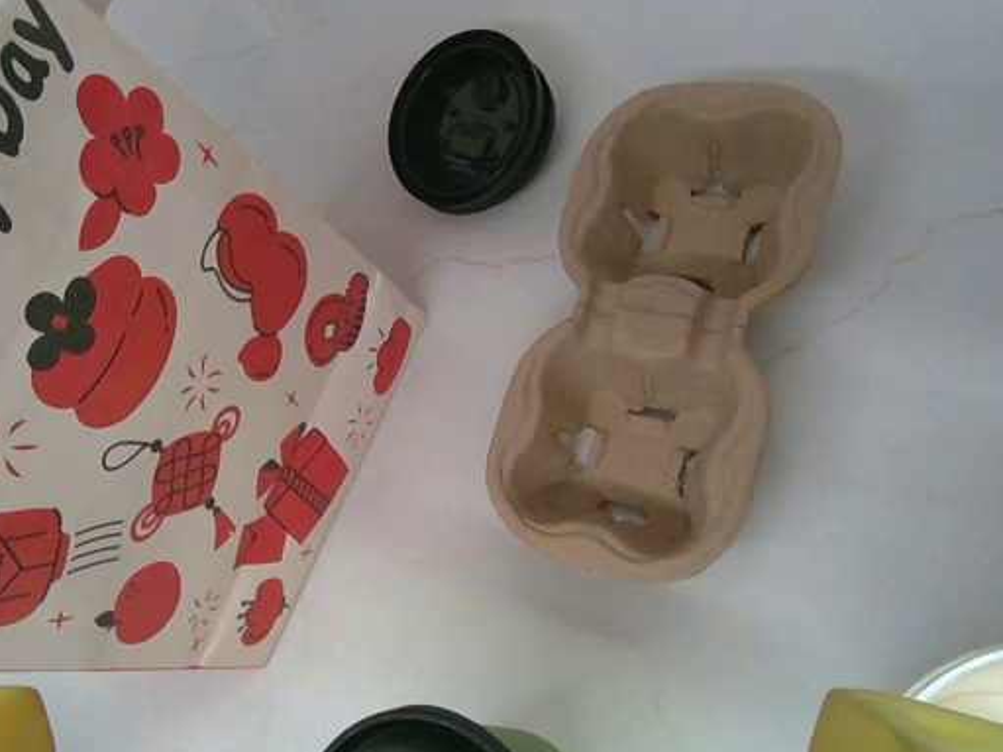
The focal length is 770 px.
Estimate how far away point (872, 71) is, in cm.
35.1
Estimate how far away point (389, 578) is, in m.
0.394
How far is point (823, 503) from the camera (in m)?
0.315
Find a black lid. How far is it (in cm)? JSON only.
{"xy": [474, 108], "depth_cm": 41.7}
